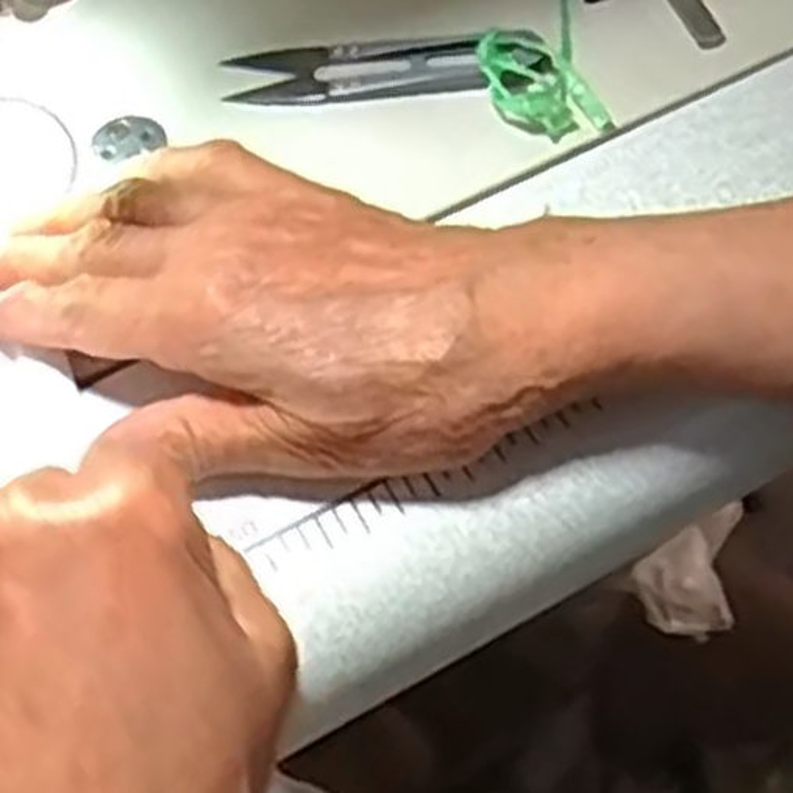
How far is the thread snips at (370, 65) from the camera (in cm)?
38.0
